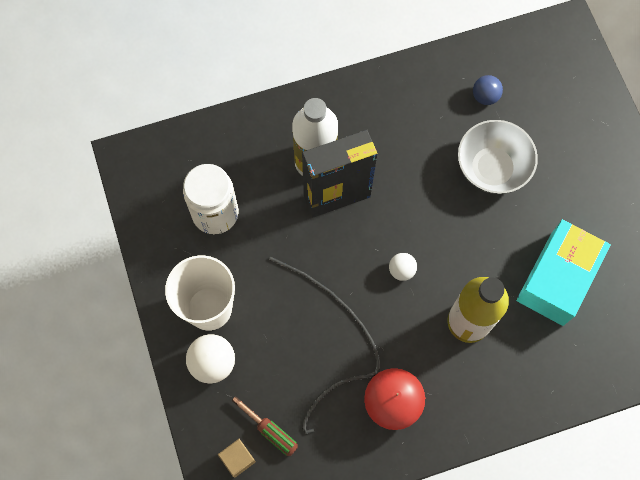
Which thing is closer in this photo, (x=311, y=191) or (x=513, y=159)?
(x=311, y=191)

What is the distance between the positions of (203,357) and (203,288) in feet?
0.414

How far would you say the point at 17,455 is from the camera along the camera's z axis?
1.889m

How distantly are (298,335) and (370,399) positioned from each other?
0.151 metres

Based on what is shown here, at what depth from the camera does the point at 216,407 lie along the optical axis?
127.3cm

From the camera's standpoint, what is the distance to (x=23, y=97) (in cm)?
213.6

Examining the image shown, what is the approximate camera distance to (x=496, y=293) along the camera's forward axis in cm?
113.6

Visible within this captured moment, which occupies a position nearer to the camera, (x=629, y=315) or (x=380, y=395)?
(x=380, y=395)

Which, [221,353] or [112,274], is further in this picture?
[112,274]

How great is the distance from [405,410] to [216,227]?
37.2 centimetres

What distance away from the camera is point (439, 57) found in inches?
56.69

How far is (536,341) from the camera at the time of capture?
1.303 metres

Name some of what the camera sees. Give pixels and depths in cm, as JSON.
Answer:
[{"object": "screwdriver", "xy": [270, 430], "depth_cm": 124.3}]

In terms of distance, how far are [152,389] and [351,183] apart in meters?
0.858

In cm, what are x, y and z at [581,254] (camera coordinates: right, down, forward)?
(36.4, 2.0, 127.7)

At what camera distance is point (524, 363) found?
129.3 centimetres

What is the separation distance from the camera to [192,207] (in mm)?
1259

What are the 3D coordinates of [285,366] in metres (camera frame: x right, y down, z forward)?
(-0.048, 0.178, 1.291)
